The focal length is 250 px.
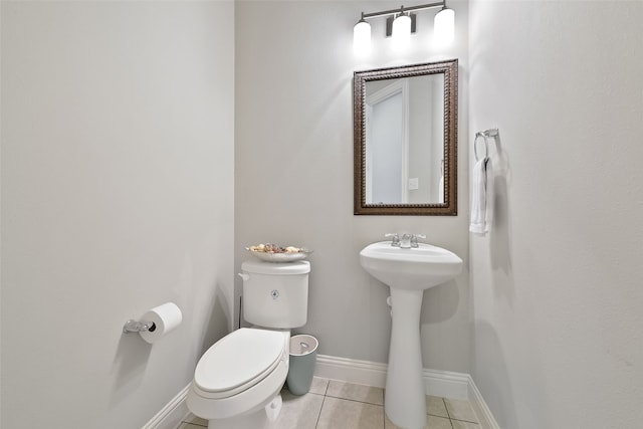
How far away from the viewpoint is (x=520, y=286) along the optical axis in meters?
0.90

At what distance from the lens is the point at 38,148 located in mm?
740

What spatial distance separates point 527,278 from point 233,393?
108 cm

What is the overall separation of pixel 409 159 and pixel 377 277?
0.74 m

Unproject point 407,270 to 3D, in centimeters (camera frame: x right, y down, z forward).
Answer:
(38, 25, 111)

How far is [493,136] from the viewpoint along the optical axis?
110 centimetres

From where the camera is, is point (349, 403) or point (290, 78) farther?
point (290, 78)

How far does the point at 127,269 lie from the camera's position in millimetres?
1001

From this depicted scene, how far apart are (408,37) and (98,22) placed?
4.72ft

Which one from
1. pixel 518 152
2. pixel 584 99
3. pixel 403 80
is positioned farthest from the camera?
pixel 403 80

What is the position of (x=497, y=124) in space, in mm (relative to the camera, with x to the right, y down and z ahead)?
(757, -388, 1085)

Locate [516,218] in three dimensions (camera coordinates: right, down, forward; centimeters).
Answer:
(72, 1, 93)

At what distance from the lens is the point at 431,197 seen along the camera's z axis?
1464mm

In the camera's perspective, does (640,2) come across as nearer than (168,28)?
Yes

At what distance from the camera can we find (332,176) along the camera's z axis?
5.21 feet

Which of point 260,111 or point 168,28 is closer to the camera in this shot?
point 168,28

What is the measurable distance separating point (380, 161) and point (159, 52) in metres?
1.22

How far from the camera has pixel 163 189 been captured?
1.17 meters

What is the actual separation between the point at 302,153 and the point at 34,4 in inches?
45.9

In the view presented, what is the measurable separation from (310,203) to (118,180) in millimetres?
969

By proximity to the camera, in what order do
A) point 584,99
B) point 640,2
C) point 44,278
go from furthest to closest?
point 44,278, point 584,99, point 640,2

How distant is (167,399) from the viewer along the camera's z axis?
1197 millimetres

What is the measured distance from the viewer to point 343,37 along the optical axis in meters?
1.57
